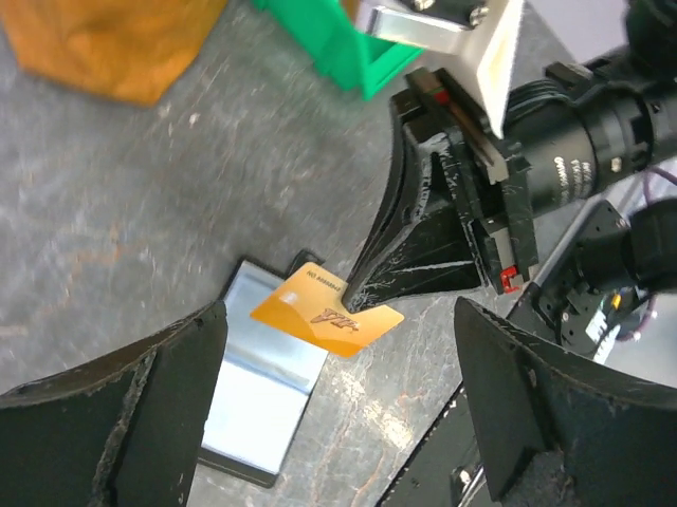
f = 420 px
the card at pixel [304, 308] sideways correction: Left: 0.8 inches.
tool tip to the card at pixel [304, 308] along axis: 2.0 inches.
